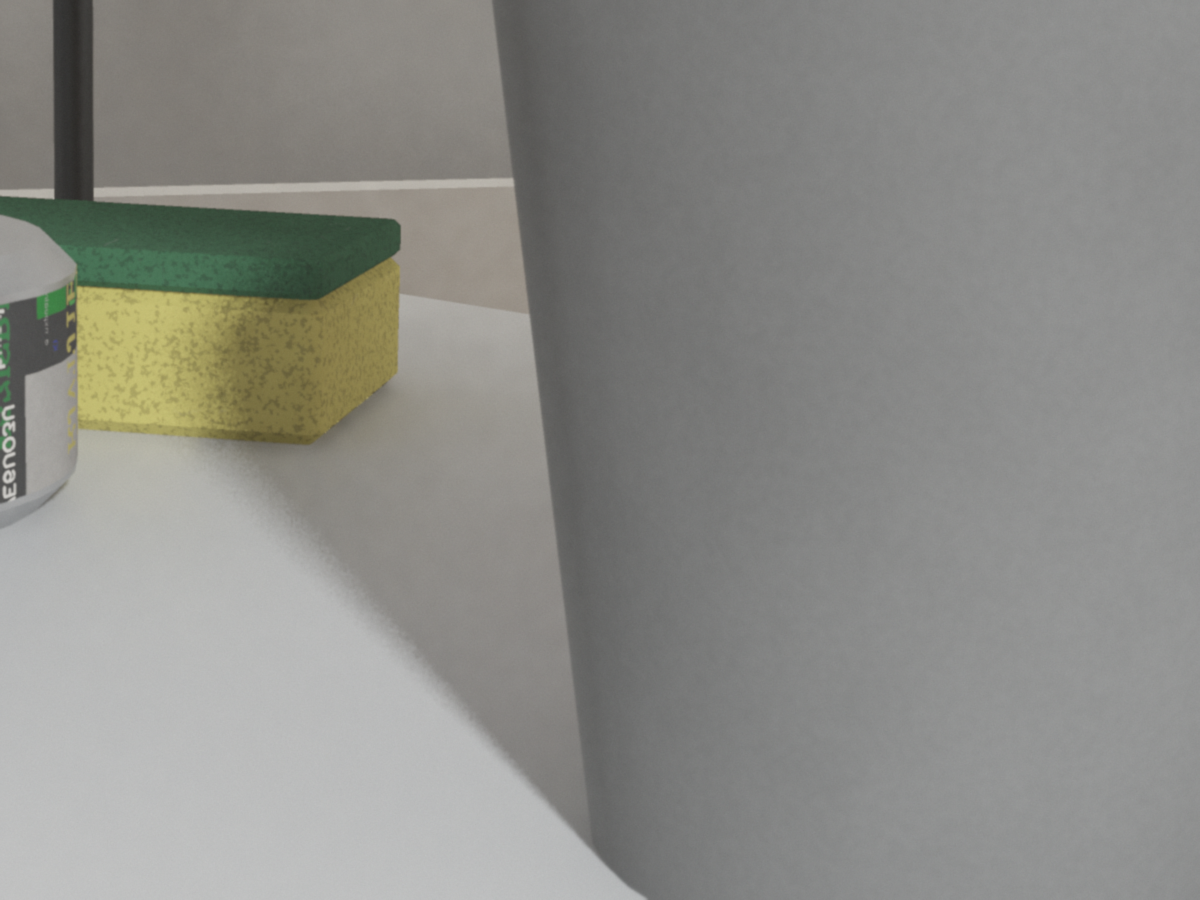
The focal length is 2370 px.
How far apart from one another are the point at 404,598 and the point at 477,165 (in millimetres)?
3104

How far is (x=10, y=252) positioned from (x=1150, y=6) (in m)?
0.18

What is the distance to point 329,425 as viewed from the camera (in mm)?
361

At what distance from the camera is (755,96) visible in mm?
164

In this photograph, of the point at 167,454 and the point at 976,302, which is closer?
the point at 976,302

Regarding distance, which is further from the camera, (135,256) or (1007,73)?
(135,256)

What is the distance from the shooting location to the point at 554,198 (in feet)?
0.60

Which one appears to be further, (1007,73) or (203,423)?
(203,423)

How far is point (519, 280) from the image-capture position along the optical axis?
0.71m

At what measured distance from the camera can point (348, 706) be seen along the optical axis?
9.47 inches

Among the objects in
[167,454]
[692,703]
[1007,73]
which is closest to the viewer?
[1007,73]

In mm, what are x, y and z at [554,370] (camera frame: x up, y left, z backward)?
(6, 4, -190)

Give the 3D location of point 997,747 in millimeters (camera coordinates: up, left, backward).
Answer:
(-22, -30, -177)

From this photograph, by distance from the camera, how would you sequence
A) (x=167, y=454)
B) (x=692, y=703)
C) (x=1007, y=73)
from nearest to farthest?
(x=1007, y=73) → (x=692, y=703) → (x=167, y=454)

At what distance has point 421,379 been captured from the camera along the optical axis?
0.41 meters

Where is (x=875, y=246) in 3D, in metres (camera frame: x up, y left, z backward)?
(0.014, -0.019, -0.164)

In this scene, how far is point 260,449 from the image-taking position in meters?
0.35

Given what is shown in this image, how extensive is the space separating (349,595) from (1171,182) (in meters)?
0.14

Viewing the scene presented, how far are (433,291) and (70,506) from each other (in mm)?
389

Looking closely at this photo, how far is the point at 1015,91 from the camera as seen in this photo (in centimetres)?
15.9

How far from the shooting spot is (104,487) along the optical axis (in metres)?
0.33

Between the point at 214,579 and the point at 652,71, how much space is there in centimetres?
13.3

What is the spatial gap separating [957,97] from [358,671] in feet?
0.38
